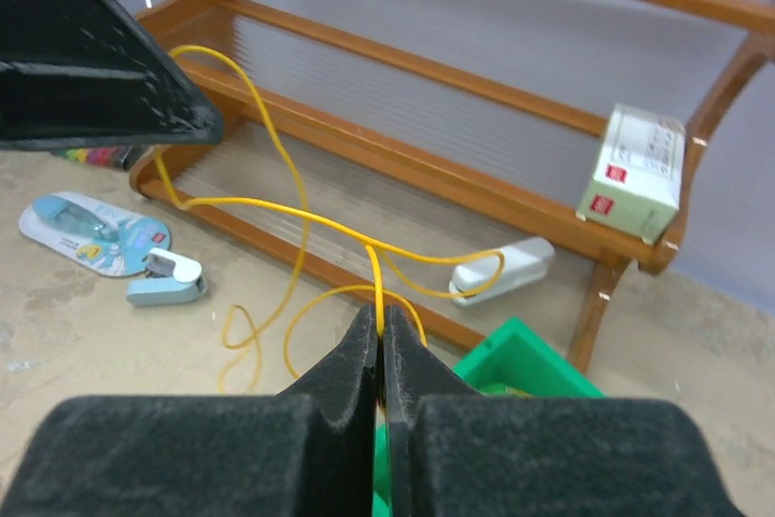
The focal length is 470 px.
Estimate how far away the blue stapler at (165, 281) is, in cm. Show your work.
Real size ≈ 5.2 cm
Endpoints: (164, 250), (167, 304)
Size in pixels = √((167 − 164)² + (304 − 250)²) = 54 px
Depth = focal length × real size ÷ size in pixels = 470 × 5.2 ÷ 54 = 45.3 cm
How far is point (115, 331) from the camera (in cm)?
41.9
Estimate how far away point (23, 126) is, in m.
0.144
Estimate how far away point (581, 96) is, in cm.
44.0
